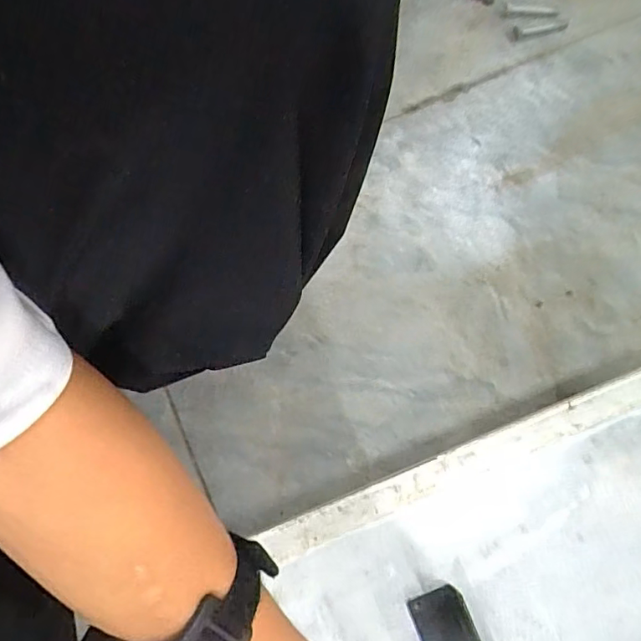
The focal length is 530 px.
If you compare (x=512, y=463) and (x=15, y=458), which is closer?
(x=15, y=458)

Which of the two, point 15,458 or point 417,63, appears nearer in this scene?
point 15,458

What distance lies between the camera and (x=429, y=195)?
0.54 m

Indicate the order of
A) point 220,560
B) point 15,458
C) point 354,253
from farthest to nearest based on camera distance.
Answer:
point 354,253 → point 220,560 → point 15,458

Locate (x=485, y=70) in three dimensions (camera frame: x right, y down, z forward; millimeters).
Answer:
(173, -262, 560)

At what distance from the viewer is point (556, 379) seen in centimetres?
50.0

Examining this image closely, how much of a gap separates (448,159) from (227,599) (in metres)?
0.46

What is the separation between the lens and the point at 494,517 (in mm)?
461

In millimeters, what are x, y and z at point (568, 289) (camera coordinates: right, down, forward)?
(245, -30, 529)

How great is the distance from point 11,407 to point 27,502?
1.63 inches

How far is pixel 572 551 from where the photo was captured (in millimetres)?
457

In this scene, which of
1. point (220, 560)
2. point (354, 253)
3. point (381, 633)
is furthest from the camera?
point (354, 253)

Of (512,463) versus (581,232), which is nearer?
(512,463)

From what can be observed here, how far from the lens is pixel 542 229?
54.0 centimetres

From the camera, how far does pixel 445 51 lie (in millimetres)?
567

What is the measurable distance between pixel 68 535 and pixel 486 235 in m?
0.46

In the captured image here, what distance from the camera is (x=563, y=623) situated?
1.467 ft

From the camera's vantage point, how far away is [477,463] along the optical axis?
0.46 m

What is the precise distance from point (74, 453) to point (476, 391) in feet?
1.30

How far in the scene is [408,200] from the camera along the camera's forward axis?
1.761 ft

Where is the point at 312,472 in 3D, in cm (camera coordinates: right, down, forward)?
(-0.7, 14.0, 49.2)

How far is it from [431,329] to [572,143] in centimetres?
24.8

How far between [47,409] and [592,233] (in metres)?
0.53
